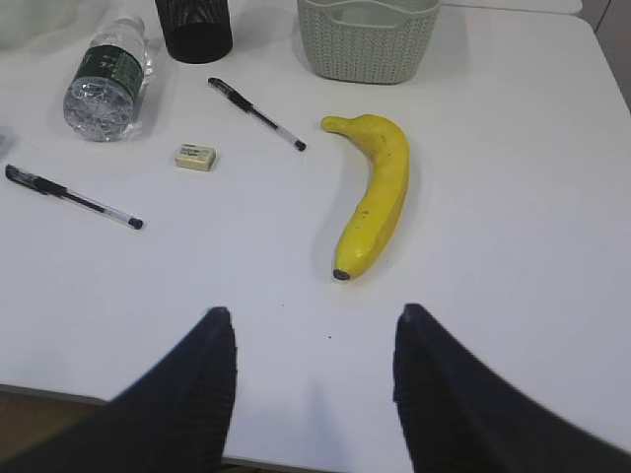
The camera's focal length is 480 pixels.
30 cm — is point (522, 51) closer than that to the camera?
No.
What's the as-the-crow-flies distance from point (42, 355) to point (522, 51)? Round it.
59 cm.
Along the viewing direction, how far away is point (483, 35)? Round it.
61 cm.
